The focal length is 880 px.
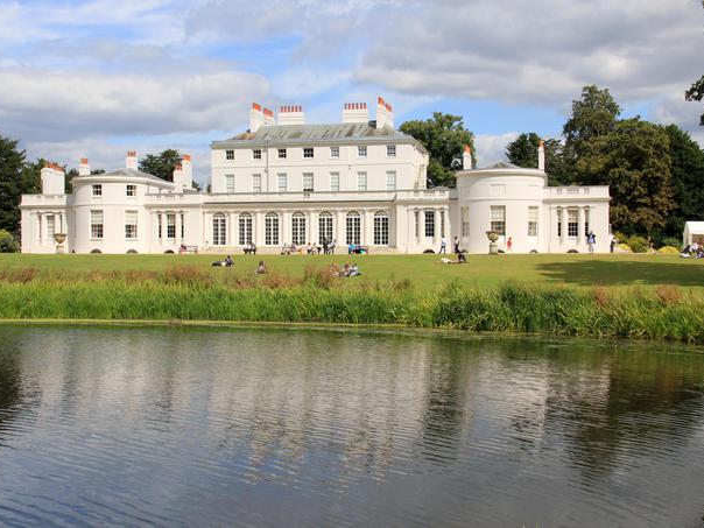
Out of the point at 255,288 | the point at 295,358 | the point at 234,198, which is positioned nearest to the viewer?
the point at 295,358

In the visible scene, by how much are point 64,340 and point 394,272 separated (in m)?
18.1

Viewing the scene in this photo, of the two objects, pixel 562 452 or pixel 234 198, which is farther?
pixel 234 198

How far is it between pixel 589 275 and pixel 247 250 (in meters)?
28.0

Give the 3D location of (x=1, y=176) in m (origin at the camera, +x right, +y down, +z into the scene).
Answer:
(-29.45, -7.35, 73.18)

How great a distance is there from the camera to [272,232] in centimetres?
6065

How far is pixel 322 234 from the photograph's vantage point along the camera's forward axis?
2356 inches

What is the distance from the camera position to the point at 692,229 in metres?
62.6

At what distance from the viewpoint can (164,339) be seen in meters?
20.9

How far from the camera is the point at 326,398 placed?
556 inches

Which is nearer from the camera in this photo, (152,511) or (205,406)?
(152,511)

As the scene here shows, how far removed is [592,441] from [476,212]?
42.9 meters

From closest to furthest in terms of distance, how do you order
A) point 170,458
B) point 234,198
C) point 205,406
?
point 170,458 → point 205,406 → point 234,198

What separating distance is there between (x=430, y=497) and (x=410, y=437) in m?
2.50

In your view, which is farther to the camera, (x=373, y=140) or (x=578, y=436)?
(x=373, y=140)

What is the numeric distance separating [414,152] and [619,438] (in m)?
53.2

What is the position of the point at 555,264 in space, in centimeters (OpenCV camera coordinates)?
(922, 0, 3994)

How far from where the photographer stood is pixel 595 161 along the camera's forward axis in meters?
66.5

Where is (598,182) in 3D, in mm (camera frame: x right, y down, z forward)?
(18723, -6200, 67012)

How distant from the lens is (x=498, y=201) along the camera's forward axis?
176ft

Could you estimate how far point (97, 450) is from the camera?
10.8m

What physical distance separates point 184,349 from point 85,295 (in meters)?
7.43

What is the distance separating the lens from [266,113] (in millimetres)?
69253
